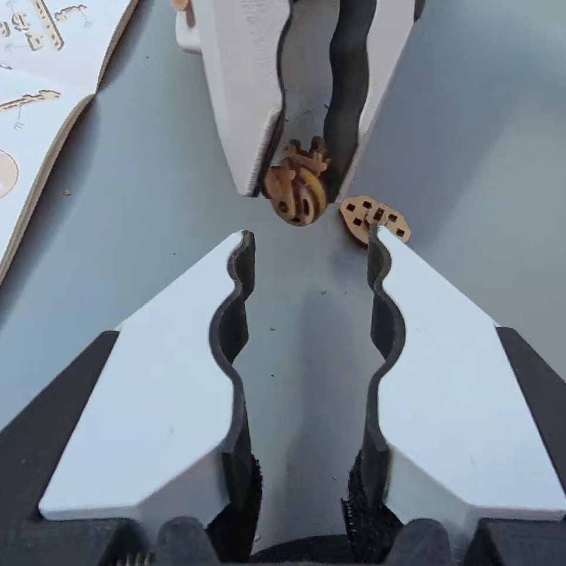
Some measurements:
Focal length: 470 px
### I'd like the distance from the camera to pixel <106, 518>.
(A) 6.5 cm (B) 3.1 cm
A

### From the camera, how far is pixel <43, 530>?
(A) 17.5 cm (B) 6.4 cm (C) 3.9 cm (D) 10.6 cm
B

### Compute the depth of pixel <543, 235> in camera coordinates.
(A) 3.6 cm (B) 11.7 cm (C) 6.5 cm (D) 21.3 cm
D

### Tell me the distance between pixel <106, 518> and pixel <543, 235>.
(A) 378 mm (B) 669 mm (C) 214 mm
C

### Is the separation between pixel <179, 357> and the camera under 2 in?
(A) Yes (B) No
B

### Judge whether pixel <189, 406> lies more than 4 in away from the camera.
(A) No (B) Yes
A

